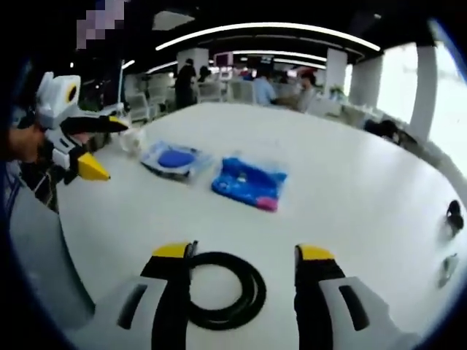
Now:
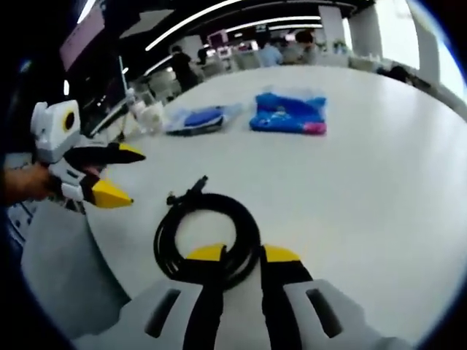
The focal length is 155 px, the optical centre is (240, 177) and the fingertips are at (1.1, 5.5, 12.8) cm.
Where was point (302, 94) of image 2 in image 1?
[267, 165]
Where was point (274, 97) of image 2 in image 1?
[239, 164]
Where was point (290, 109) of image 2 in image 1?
[251, 178]
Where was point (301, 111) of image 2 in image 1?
[261, 182]
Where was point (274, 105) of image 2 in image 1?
[238, 170]
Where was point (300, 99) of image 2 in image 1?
[264, 171]
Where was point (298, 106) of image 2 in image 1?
[259, 176]
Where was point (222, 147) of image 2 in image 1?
[182, 203]
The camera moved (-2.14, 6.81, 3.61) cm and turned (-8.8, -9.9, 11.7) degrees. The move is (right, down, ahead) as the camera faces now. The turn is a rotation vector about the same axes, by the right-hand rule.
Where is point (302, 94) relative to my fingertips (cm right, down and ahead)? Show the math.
In image 1: (267, 165)
Lens distortion: too large to triangulate
Depth ≈ 23.1 cm
Right of the camera ≈ 10.9 cm
Down from the camera ≈ -14.8 cm
From the fingertips = (right, down, depth) - fingertips = (10.9, -14.8, 23.1) - (1.1, 5.5, 12.8) = (9.8, -20.3, 10.3) cm
Between the fingers? no
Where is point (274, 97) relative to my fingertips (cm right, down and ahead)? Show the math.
In image 1: (239, 164)
Lens distortion: too large to triangulate
Depth ≈ 24.4 cm
Right of the camera ≈ 6.0 cm
Down from the camera ≈ -14.3 cm
From the fingertips = (right, down, depth) - fingertips = (6.0, -14.3, 24.4) - (1.1, 5.5, 12.8) = (4.9, -19.8, 11.6) cm
Between the fingers? no
